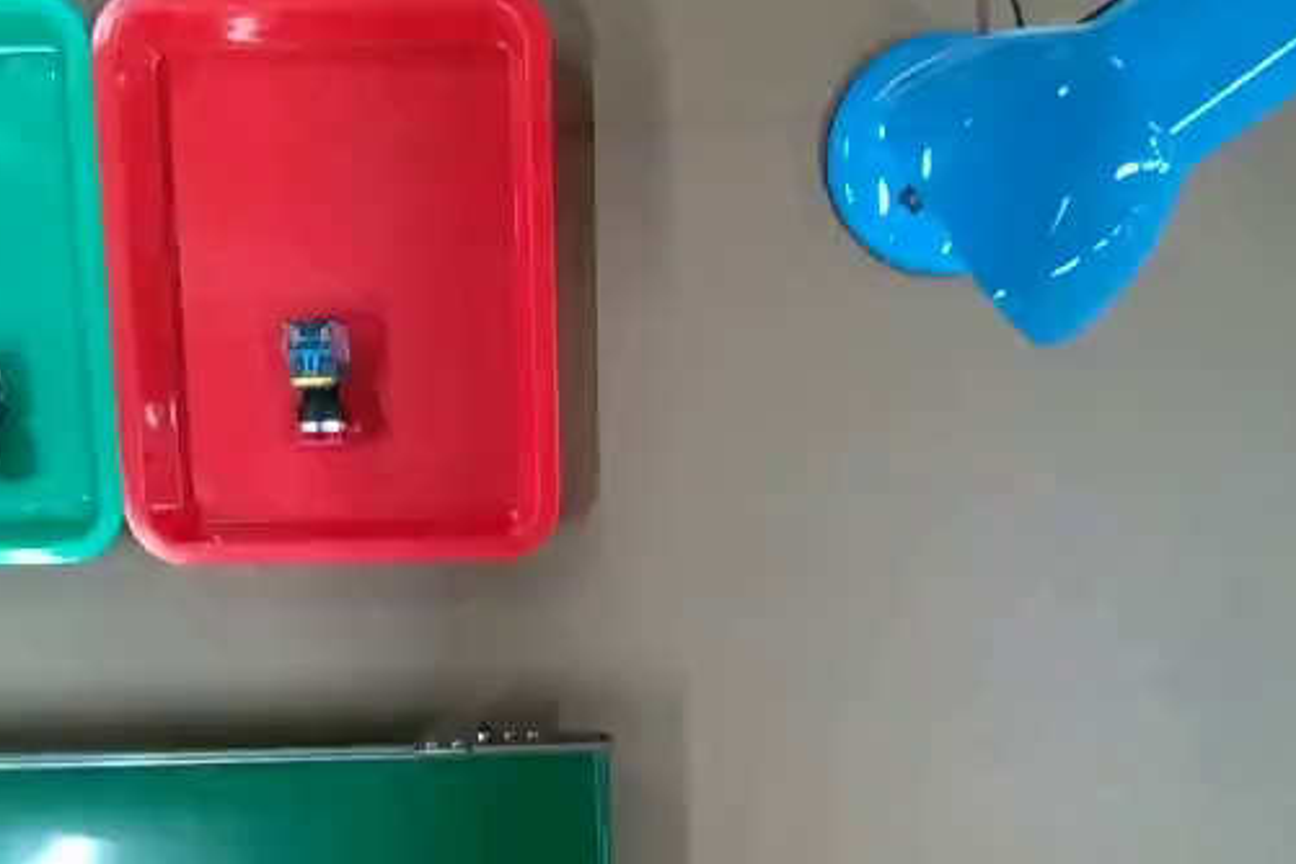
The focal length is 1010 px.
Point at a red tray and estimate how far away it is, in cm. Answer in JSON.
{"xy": [327, 148], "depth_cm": 60.0}
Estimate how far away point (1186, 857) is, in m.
0.65
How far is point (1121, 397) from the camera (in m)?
0.62
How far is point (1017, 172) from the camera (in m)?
0.32
